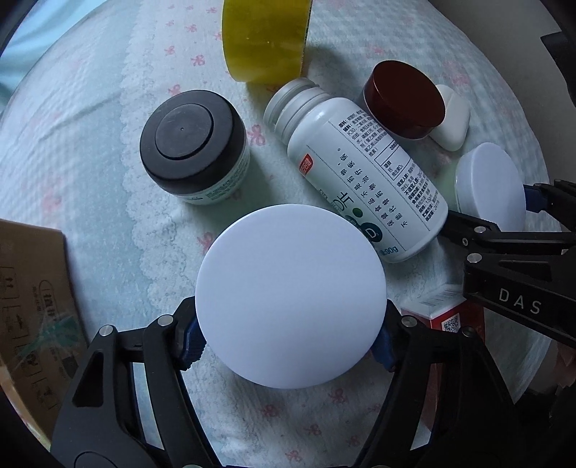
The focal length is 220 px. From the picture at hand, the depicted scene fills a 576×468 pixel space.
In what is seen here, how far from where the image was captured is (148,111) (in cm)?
13.0

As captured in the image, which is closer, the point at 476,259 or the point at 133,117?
the point at 476,259

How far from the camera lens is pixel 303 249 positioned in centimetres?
6.9

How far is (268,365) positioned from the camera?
0.201 ft

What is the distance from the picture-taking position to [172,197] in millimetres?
125

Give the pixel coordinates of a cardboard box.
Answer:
(34, 313)

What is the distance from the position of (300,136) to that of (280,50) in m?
0.05

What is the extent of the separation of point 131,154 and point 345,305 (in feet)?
0.54

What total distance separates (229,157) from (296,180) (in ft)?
0.16

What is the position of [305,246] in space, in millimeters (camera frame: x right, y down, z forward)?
(5, 8, 69)

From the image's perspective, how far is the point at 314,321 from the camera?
2.53 inches

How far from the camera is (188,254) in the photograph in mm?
121

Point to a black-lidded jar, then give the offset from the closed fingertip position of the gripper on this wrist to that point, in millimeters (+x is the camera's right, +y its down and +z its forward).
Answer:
(193, 146), offset (-39, -65, -48)

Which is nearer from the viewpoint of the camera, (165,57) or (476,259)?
(476,259)

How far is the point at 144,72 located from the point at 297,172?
6.68 inches

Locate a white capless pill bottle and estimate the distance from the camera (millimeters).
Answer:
[364, 173], 88 millimeters

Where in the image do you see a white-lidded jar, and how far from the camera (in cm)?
(291, 297), 6.5 cm

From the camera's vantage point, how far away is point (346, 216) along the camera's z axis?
0.11 metres

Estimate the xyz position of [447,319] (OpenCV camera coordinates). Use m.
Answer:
(0.082, 0.051, 0.084)

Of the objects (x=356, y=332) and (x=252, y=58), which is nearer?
(x=356, y=332)

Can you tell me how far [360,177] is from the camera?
0.09 m
